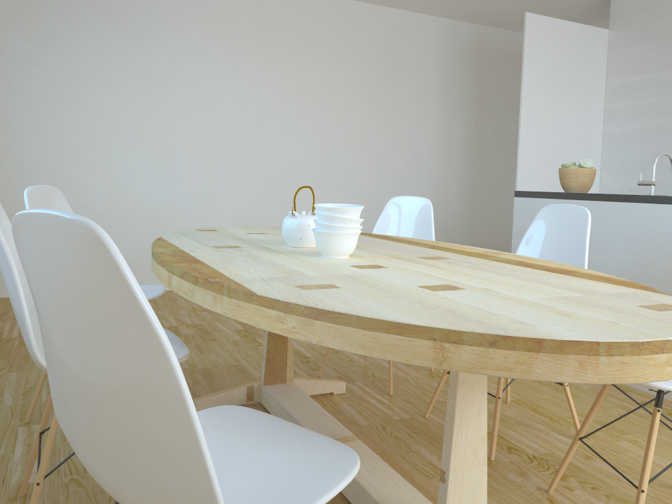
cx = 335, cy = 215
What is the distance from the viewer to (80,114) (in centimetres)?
456

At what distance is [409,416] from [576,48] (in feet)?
12.6

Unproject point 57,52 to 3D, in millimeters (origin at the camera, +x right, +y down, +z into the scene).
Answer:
(-2140, -1254, 4462)

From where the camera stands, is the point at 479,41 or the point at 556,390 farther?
the point at 479,41

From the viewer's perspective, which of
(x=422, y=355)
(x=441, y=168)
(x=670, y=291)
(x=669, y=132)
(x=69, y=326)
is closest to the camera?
(x=69, y=326)

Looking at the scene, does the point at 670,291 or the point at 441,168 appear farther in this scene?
the point at 441,168

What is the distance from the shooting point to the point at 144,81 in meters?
4.75

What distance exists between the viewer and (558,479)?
1813 millimetres

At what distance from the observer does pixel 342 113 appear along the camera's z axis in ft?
18.2

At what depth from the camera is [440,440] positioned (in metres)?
2.19

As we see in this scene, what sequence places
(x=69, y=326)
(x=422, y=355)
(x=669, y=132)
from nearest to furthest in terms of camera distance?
(x=69, y=326), (x=422, y=355), (x=669, y=132)

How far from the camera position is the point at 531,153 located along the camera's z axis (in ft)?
15.8

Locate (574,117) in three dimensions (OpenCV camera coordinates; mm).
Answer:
(2056, -841, 5006)

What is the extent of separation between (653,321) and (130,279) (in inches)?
34.1

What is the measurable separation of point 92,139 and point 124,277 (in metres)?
4.34

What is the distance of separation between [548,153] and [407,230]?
237 cm

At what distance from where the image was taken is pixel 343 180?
559 centimetres

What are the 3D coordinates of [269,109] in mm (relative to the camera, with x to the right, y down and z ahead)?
(-600, -949, 5229)

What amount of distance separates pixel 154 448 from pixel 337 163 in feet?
16.1

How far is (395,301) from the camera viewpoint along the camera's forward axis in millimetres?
1107

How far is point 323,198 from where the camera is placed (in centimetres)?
551

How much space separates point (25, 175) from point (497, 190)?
15.1ft

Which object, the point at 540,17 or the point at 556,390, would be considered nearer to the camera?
the point at 556,390
